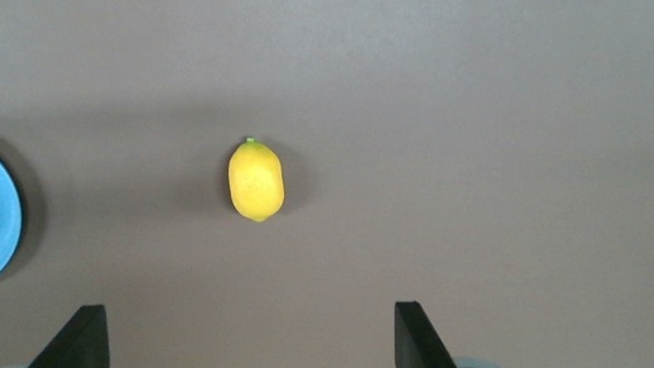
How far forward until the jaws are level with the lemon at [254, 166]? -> 34.6 centimeters
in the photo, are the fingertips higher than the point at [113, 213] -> no
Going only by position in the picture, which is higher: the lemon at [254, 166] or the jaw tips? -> the lemon at [254, 166]
